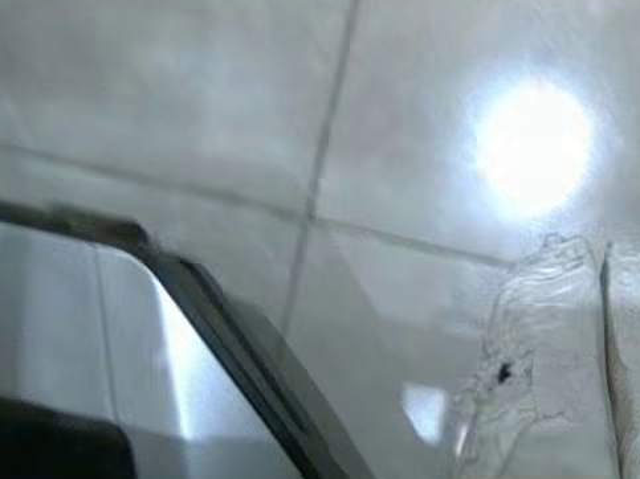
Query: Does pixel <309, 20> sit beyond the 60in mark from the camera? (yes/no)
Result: No.
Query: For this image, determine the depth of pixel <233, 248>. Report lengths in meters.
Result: About 0.635m.
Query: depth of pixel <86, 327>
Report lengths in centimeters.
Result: About 42.5cm.
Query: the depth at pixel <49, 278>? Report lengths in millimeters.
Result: About 428mm.
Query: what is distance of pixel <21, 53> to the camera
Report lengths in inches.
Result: About 26.9in.
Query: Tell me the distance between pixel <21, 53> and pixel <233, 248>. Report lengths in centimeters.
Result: About 20.6cm.
